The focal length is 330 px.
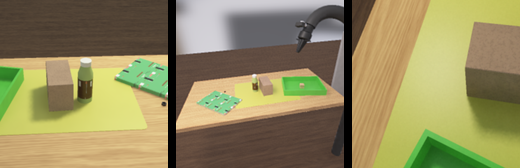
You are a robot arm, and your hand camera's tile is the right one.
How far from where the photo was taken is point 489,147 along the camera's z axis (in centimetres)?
42.5

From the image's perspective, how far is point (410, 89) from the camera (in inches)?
18.63

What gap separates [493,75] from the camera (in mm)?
387

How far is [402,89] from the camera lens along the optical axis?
0.474 metres

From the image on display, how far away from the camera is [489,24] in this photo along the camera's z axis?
1.334 feet

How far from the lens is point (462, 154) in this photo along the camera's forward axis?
1.272ft

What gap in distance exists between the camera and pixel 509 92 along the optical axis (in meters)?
0.418
